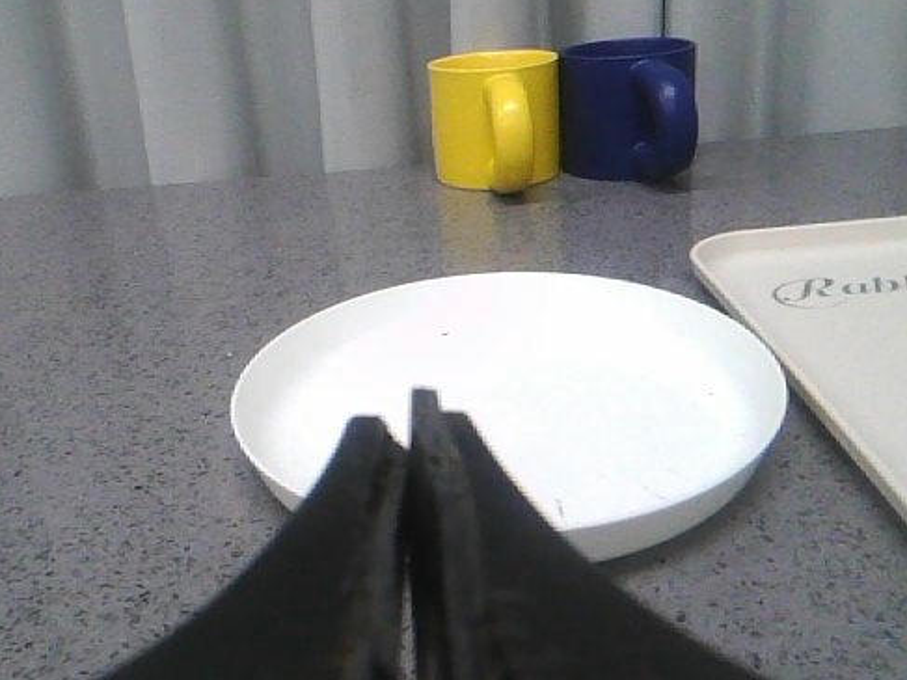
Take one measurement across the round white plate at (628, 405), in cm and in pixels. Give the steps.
Real span ~ 18.0 cm
Edges: (251, 360), (766, 446)
Apparent span = sqrt((766 - 251)**2 + (446 - 360)**2) = 522 px
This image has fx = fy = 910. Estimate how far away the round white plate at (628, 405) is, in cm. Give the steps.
Depth = focal length * real span / apparent span = 910 * 18.0 / 522 = 31.4 cm
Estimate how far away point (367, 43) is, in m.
0.66
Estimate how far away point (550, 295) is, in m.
0.39
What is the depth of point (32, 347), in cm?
42.2
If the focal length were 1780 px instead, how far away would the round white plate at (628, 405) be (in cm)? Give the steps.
Depth = focal length * real span / apparent span = 1780 * 18.0 / 522 = 61.4 cm
